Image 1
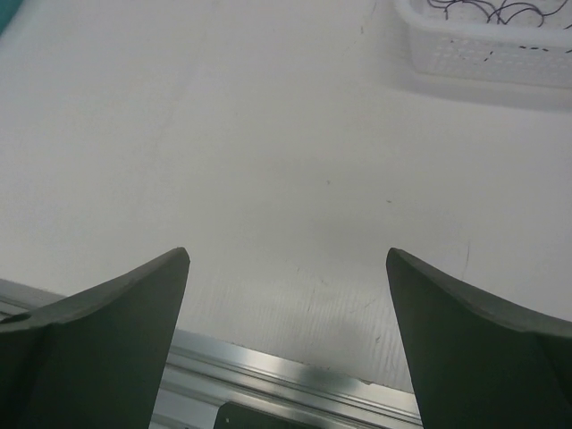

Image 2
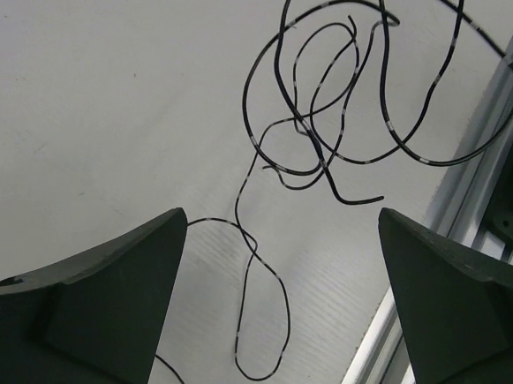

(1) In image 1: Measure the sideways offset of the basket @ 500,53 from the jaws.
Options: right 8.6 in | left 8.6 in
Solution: right 8.6 in
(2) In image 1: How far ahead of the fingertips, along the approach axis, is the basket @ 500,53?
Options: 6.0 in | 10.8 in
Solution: 10.8 in
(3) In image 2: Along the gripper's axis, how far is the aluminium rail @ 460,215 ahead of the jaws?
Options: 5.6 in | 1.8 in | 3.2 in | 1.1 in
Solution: 3.2 in
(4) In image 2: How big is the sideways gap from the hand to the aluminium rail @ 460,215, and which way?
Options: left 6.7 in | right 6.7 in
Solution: right 6.7 in
